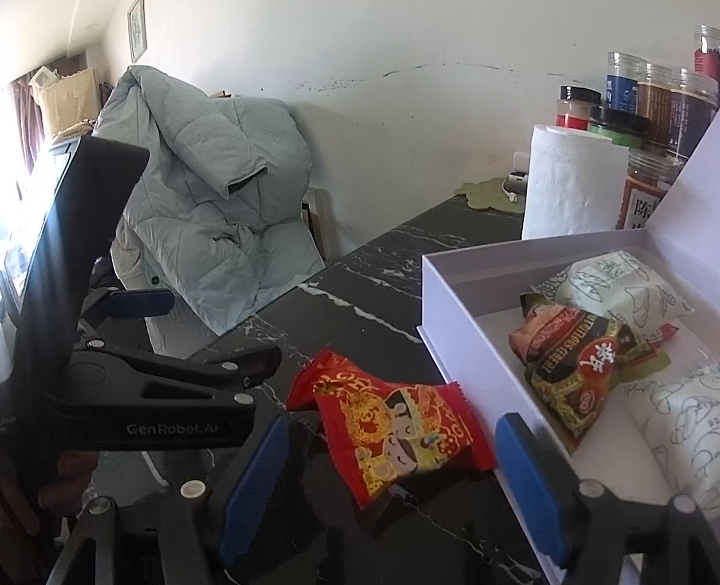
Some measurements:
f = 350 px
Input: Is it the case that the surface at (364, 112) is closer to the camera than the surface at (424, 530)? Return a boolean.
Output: false
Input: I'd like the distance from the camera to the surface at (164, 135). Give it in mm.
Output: approximately 604 mm
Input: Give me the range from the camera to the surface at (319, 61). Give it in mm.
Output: approximately 670 mm
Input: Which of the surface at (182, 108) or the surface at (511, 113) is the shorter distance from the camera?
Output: the surface at (511, 113)
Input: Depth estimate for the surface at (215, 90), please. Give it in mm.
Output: approximately 990 mm
